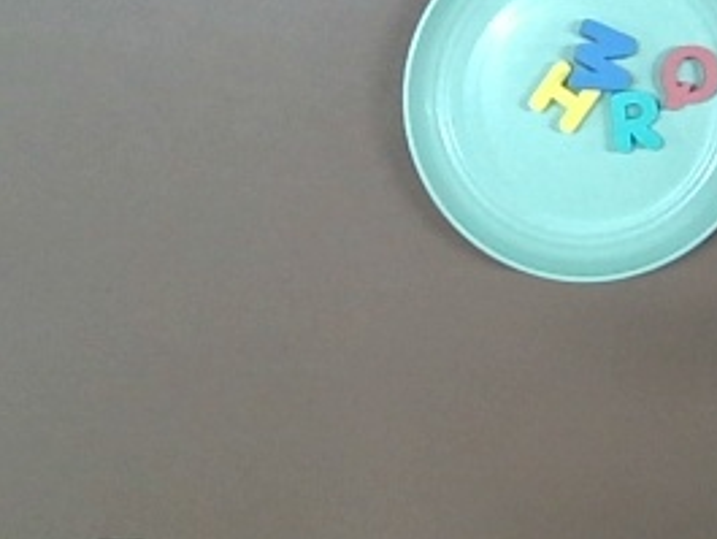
depth check: the point at (591,55) beyond the point at (85,413)? Answer: no
30 centimeters — is the point at (696,212) closer than that to the camera? Answer: no
What is the depth value of the point at (136,258)? Answer: ~64.1 centimeters
What's the camera's distance to the point at (60,52)? Answer: ~62.1 centimeters
Roughly how far is the point at (136,258) from the point at (696,212) in the actual scene? Answer: ~32.5 centimeters
Distance of the point at (60,52) relative to the point at (591,55)? Answer: ~30.0 centimeters
Distance of the point at (610,515) from the lens? Answer: ~63.0 centimeters
